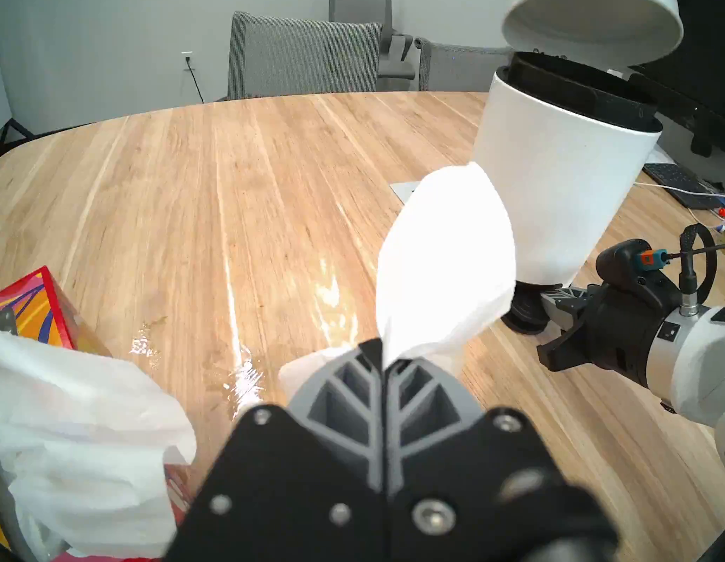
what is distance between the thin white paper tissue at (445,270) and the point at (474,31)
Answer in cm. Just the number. 325.0
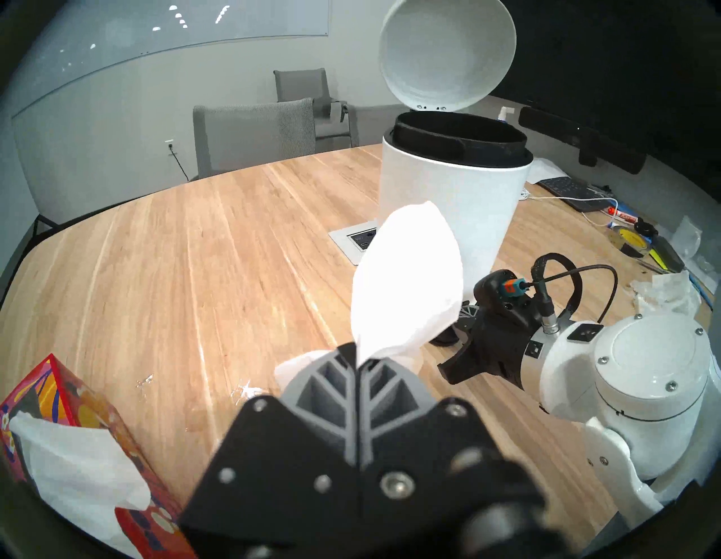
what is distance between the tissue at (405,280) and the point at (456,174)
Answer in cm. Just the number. 16.8
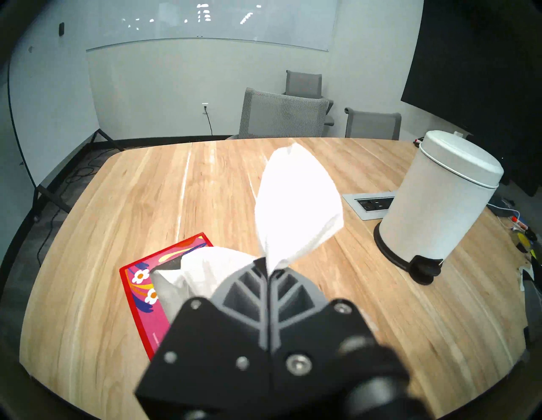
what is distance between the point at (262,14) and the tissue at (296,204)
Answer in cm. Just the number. 273.3
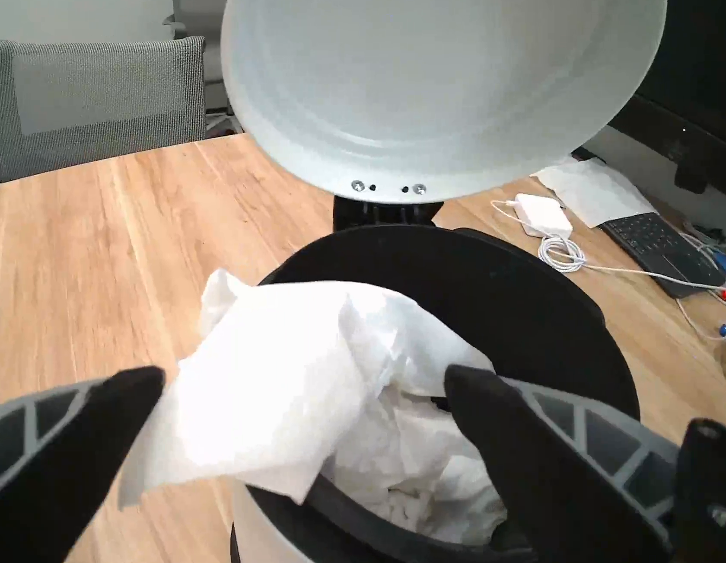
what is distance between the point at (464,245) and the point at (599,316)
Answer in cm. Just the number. 6.7
